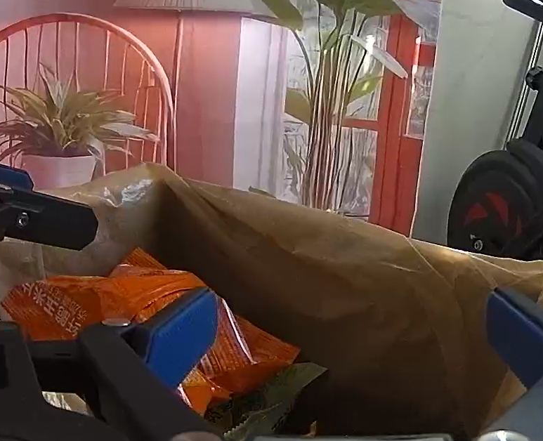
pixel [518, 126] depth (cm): 137.6
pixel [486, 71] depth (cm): 132.5
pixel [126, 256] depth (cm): 36.2
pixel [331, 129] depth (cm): 97.9
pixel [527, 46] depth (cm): 130.8
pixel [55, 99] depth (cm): 84.1
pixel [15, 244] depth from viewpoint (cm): 29.0
